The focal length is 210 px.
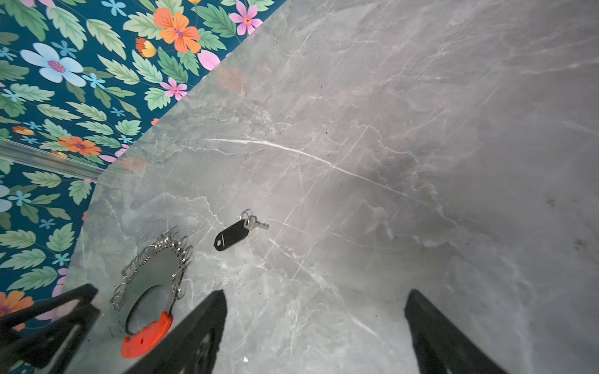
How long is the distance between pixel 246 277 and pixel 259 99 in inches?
9.06

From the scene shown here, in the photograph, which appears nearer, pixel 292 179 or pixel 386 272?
pixel 386 272

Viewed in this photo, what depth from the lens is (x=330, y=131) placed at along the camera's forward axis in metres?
0.225

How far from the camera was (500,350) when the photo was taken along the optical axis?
115 mm

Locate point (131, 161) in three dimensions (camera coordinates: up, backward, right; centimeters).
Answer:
(4.7, -54.8, -47.7)

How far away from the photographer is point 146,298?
31.4cm

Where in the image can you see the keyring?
[152,272]

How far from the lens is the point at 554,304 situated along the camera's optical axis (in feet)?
0.360

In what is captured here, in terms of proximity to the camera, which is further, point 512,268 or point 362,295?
point 362,295

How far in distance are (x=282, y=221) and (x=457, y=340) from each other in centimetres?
17.7

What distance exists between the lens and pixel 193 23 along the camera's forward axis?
16.11 inches

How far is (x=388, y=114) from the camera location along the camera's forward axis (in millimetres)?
195

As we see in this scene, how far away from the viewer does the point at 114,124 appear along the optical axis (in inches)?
22.54

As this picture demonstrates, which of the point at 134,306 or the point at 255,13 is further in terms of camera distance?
the point at 255,13

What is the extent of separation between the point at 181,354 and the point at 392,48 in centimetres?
26.4

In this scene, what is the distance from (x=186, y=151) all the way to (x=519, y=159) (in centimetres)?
45.4

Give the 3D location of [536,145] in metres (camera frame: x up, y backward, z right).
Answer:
(0.021, -0.133, 0.141)

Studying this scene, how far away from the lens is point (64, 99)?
496 millimetres
